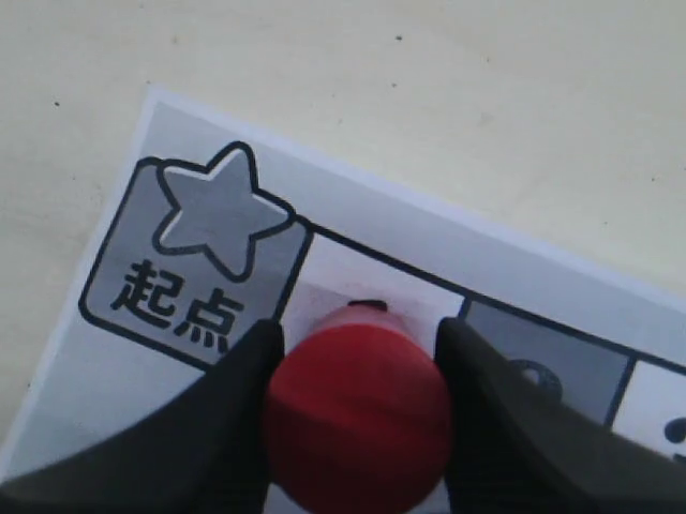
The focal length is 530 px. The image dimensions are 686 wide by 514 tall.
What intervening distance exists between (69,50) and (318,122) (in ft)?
0.25

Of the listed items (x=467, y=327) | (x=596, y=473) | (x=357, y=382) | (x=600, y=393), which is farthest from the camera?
(x=600, y=393)

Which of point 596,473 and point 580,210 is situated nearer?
point 596,473

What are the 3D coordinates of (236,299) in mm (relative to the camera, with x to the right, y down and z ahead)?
(-29, 17, 146)

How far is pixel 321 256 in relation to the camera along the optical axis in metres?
0.15

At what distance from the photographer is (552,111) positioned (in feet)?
0.48

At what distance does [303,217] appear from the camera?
14.7 centimetres

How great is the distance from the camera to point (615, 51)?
0.15 metres

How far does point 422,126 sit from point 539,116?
0.105 feet

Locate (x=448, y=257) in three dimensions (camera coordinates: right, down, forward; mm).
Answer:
(29, 6, 144)

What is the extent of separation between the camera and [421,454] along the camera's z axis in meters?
0.09

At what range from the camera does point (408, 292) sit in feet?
0.47

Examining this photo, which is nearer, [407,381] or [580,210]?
[407,381]

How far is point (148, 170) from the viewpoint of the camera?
0.491 feet

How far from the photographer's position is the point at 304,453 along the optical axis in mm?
90

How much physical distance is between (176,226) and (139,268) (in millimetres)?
15

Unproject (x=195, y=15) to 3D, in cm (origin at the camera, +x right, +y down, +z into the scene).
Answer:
(-4.2, -6.3, 15.2)

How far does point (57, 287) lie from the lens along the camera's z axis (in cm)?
14.9

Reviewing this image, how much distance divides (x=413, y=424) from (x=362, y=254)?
0.06 meters

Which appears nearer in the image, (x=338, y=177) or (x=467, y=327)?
(x=467, y=327)

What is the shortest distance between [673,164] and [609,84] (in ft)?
0.09

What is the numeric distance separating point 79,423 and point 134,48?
0.348 feet

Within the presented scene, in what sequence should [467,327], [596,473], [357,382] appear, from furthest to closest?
[467,327] > [357,382] > [596,473]
